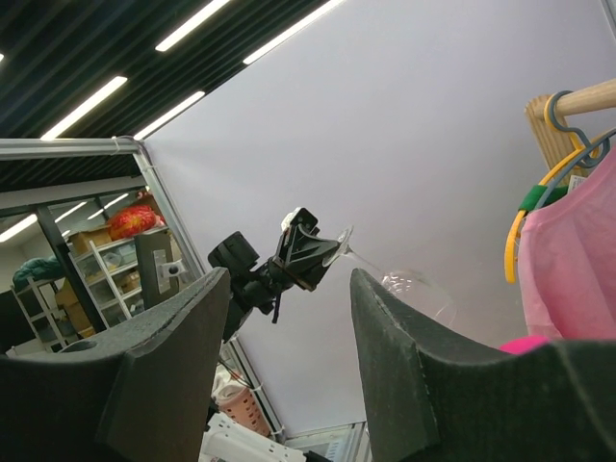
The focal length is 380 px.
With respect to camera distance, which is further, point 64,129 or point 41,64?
point 64,129

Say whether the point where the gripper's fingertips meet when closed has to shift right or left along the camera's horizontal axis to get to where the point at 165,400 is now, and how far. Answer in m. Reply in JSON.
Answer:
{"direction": "left", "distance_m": 0.024}

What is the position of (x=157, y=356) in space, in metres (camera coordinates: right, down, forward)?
(-0.031, 0.027, 0.078)

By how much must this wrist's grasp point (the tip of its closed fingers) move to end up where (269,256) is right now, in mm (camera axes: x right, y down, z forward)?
(-85, 51, 798)

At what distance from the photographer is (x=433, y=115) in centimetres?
75.7

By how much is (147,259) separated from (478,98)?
839 millimetres

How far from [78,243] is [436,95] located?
4.36 metres

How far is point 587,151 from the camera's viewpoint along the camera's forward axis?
0.51 metres

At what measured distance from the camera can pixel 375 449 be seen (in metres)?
0.10

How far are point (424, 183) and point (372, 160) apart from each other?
12.3 centimetres

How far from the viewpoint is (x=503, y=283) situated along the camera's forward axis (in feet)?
2.58

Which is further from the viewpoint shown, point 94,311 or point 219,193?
point 94,311

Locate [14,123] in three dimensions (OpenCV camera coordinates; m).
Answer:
(-2.109, -0.761, 2.690)

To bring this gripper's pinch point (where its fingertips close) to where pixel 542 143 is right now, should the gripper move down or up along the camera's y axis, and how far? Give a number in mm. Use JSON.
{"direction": "up", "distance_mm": 160}

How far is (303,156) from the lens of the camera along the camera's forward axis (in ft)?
2.83

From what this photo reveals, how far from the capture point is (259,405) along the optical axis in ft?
3.49

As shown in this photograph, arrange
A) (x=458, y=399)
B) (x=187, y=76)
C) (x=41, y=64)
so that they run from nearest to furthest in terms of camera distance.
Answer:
(x=458, y=399) → (x=41, y=64) → (x=187, y=76)

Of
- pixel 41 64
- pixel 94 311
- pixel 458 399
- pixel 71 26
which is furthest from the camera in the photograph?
pixel 94 311

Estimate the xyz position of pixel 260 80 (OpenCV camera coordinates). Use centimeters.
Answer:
(-10.3, -34.0, 85.7)

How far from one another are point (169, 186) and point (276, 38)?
8.968 feet

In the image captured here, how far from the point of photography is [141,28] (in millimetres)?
2340

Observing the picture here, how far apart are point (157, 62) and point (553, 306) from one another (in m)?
3.05

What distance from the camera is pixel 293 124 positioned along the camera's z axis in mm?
855

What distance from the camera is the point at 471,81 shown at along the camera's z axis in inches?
28.44

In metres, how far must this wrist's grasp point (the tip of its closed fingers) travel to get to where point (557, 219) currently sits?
0.49

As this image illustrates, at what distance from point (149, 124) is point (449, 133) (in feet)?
12.05

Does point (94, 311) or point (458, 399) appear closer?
point (458, 399)
